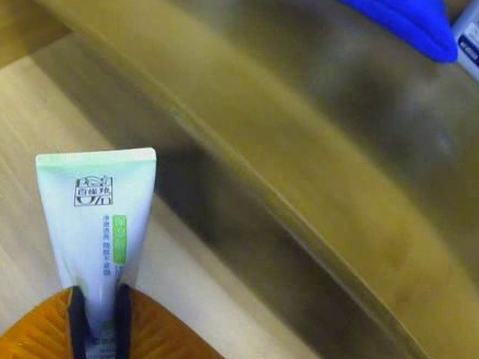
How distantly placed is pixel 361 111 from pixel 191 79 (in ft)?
0.277

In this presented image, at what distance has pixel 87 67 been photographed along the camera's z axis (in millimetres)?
247

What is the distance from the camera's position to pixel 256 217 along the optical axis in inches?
9.45

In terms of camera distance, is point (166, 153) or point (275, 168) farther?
point (166, 153)

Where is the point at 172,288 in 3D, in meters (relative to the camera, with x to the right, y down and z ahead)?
(-0.035, 0.075, 0.203)

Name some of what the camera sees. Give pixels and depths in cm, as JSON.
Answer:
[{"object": "countertop", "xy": [274, 104], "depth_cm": 15.0}, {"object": "blue cloth", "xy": [383, 5], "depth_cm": 20.7}]

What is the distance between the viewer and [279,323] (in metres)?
0.215

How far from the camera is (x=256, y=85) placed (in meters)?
0.153

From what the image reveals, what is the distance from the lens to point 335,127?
0.510ft

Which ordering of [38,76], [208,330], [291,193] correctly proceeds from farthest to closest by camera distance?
[38,76] > [208,330] > [291,193]

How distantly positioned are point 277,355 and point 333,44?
213 mm

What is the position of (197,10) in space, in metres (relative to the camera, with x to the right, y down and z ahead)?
(-0.016, -0.101, 0.168)

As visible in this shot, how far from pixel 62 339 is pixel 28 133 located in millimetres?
175

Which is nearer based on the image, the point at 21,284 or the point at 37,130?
the point at 21,284

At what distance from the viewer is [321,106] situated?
15.8 centimetres

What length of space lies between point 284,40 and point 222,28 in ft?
0.109

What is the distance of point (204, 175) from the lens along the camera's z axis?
240mm

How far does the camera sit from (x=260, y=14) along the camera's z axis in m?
0.181
